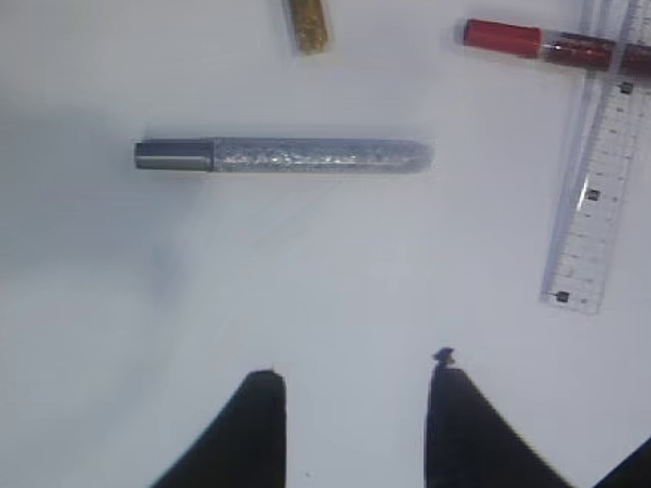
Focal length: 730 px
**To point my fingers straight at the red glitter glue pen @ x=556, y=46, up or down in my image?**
up

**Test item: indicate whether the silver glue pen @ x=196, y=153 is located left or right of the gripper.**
left

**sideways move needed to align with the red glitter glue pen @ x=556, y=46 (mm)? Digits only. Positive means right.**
90

